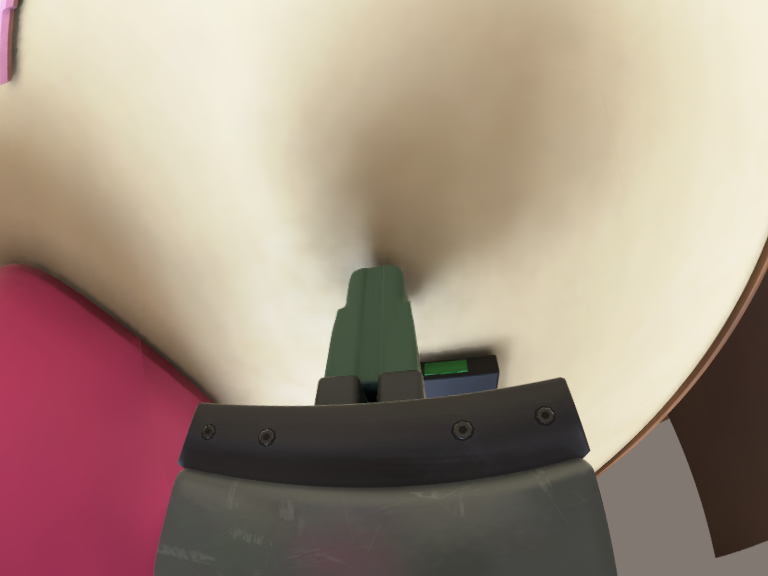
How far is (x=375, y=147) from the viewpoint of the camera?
0.338 feet

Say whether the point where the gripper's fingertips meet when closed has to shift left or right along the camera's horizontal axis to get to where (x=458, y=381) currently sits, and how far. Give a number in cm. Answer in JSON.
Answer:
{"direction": "right", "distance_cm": 4.1}

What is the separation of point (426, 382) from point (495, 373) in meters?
0.039

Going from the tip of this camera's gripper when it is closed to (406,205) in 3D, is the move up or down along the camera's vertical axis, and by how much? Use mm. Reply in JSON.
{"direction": "up", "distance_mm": 38}

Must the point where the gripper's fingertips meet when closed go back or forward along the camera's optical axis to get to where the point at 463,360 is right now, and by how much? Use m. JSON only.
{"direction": "forward", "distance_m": 0.037}

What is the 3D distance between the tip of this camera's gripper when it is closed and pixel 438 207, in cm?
4.5

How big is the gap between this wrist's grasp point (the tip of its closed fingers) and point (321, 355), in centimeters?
6.6

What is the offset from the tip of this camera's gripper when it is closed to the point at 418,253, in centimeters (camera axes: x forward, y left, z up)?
(0.0, -1.5, 2.1)

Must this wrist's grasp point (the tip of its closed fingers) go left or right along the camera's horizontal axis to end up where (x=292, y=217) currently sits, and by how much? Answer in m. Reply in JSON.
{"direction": "left", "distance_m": 0.037}

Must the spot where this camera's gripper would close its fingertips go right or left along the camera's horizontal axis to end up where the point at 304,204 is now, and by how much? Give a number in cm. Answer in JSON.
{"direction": "left", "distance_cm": 3.1}

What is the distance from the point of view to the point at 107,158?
96 mm

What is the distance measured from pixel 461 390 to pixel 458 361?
0.018 metres

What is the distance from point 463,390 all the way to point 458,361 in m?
0.018

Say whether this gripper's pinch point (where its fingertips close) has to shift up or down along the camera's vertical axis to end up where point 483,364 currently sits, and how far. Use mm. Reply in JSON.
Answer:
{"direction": "down", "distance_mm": 37}

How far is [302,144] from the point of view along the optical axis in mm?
102

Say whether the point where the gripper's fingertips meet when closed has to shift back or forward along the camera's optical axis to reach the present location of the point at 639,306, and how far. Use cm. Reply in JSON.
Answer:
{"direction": "forward", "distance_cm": 1.9}

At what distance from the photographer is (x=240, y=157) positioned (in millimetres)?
104

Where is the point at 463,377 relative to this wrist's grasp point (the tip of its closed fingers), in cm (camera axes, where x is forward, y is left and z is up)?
(3.1, -4.4, -4.3)

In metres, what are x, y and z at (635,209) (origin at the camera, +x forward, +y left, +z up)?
(0.111, -0.120, 0.037)

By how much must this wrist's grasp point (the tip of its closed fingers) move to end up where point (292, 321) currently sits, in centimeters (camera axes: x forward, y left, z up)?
(2.7, 4.8, -1.2)
